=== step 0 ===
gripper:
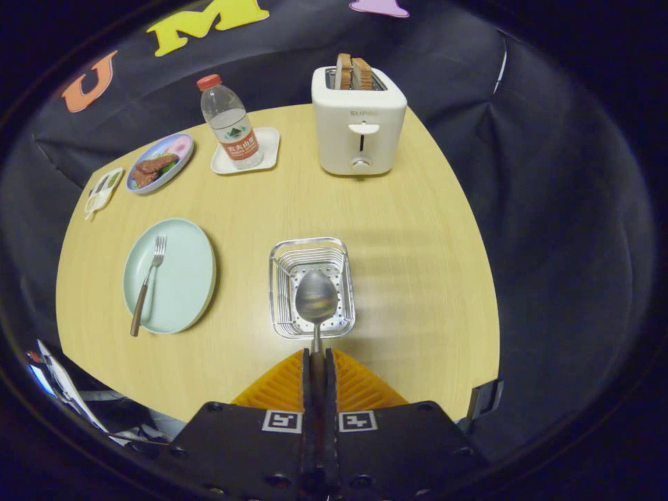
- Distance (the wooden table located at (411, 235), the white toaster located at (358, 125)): 193mm
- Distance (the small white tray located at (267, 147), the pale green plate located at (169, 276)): 331mm
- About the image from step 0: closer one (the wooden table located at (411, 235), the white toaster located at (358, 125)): The white toaster
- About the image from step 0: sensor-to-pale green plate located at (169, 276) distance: 290mm
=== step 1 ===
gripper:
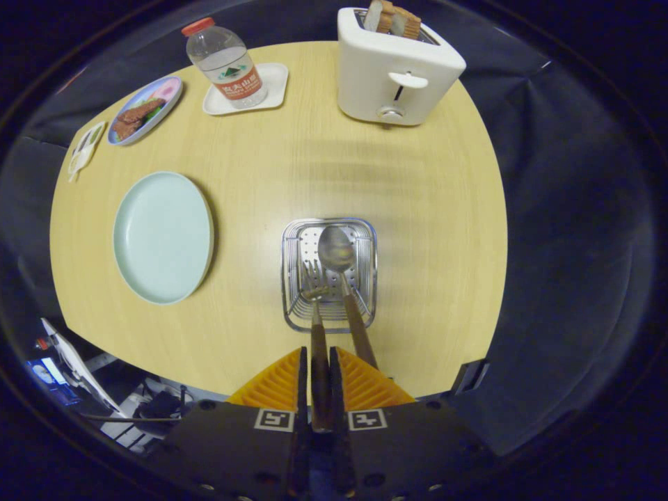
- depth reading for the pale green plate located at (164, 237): 259mm
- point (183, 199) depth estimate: 254mm
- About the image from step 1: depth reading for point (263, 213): 273mm
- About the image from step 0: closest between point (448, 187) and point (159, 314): Point (159, 314)
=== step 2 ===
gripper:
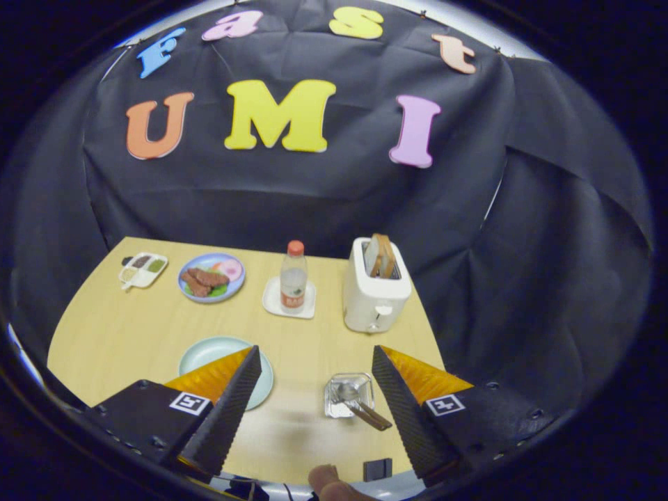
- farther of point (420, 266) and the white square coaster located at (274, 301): Point (420, 266)
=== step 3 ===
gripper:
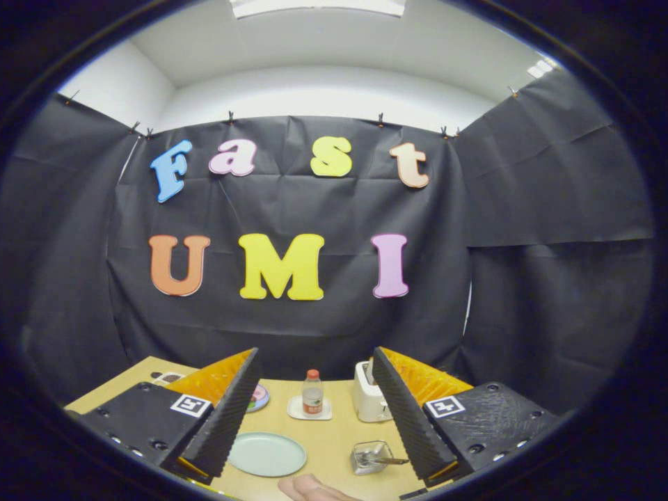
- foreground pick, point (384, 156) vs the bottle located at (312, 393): The bottle located at (312, 393)
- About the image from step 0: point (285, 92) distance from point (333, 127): 428mm
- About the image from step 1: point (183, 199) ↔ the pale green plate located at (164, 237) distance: 72mm
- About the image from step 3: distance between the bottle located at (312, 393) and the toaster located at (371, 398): 153mm
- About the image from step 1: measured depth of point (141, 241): 253mm
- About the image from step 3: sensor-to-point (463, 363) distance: 770mm
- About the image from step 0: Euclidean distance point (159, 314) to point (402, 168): 506mm
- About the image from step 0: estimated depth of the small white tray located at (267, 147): 388mm
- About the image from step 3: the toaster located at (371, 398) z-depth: 440mm
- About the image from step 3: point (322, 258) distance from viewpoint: 902mm
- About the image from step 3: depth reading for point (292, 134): 965mm
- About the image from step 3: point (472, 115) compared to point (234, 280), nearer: Point (234, 280)
